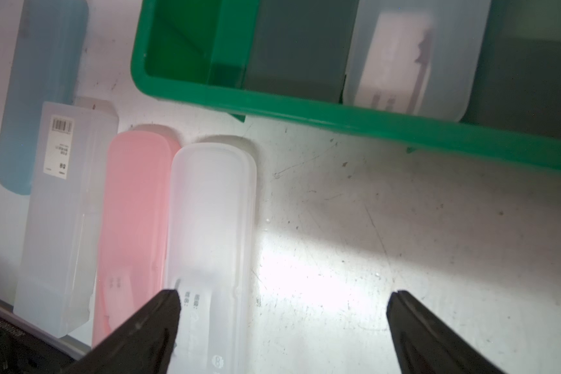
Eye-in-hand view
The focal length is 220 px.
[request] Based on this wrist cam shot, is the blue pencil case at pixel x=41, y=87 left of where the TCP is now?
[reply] yep
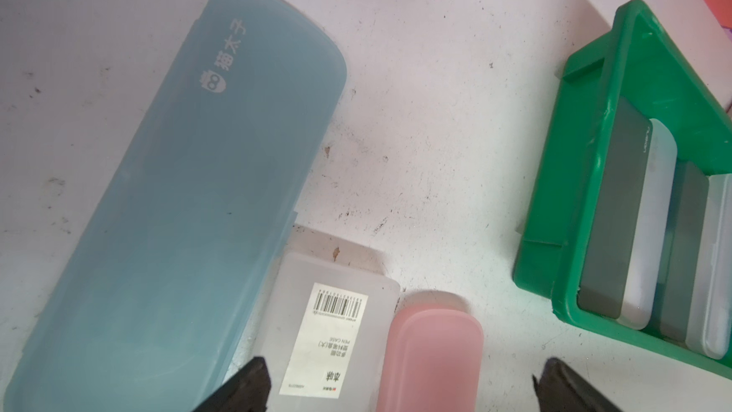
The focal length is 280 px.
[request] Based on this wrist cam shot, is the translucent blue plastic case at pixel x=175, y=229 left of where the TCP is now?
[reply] yep
